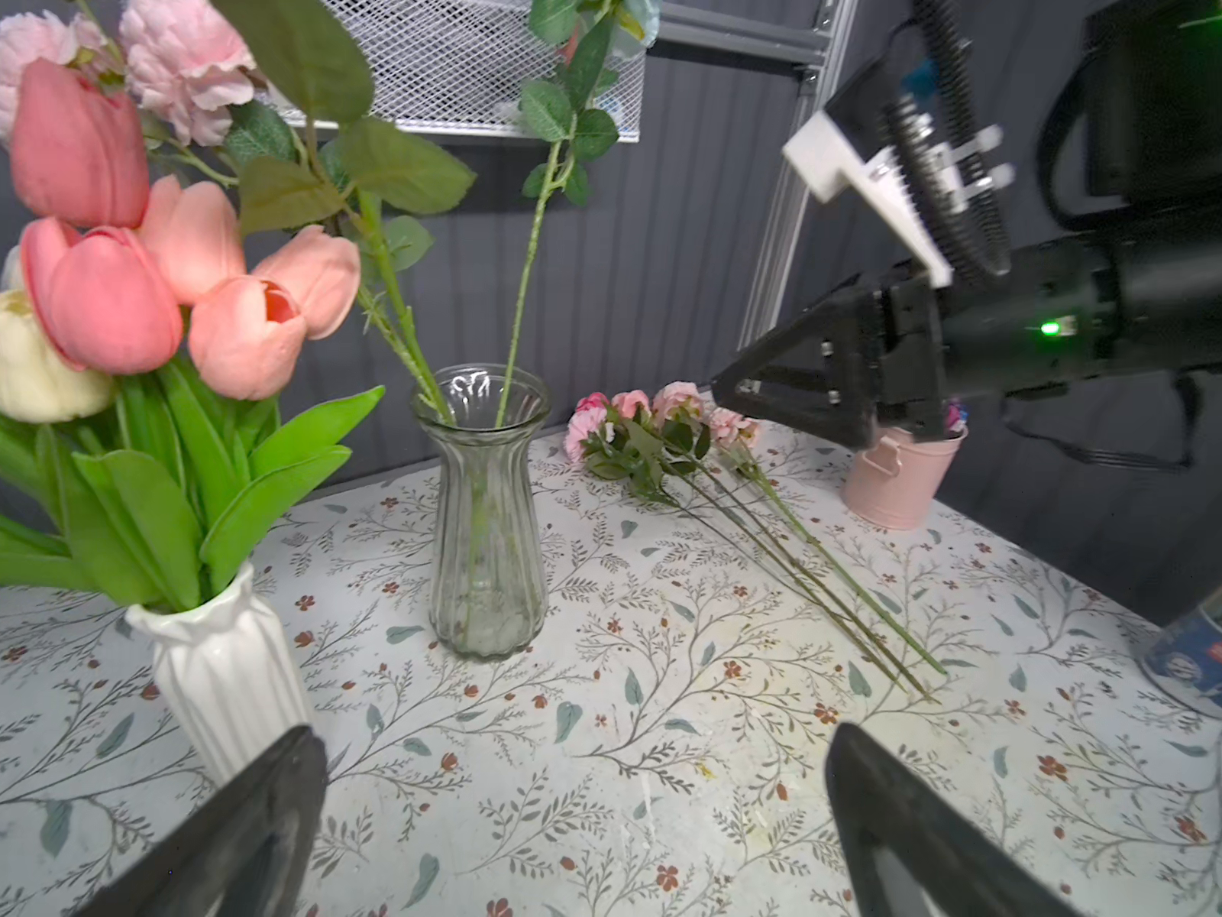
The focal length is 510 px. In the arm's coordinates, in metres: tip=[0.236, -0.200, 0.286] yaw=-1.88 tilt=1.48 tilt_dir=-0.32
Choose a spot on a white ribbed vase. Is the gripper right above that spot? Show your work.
White ribbed vase: pixel (219, 675)
Where the gripper would land: below the image
Gap right in the image ~ -0.165 m
Gap up in the image ~ 0.106 m
Image right, in the arm's axes = (cos(yaw), sin(yaw)) = (cos(-1.88), sin(-1.88)) = (-0.304, -0.953)
Image up, in the arm's axes = (-sin(yaw), cos(yaw)) = (0.953, -0.304)
Move = gap right * image right + gap up * image up = -0.165 * (-0.304, -0.953) + 0.106 * (0.953, -0.304) = (0.151, 0.125) m
Goal = tip + move = (0.236, -0.200) + (0.151, 0.125) = (0.387, -0.075) m
Distance to move = sqrt(0.151**2 + 0.125**2) = 0.196 m
Lined up (within 0.02 m)? 0.196 >= 0.02, so no
